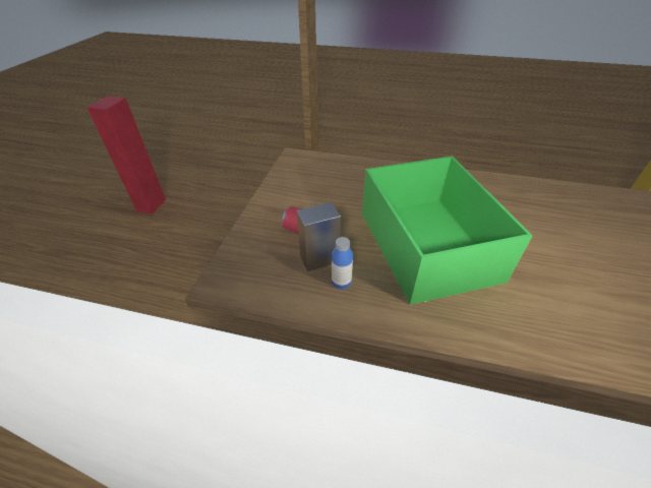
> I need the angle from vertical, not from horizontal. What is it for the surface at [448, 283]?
about 0 degrees
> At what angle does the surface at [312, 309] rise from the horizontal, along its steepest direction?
about 0 degrees
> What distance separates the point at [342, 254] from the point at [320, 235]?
about 75mm
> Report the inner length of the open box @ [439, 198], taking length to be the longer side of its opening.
about 315mm
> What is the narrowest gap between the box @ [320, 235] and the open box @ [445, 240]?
about 115mm
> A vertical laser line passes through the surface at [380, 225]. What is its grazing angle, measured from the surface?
about 0 degrees
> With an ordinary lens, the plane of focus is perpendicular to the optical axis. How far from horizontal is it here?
about 46 degrees
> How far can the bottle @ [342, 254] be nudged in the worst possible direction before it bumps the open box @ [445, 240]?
about 104mm
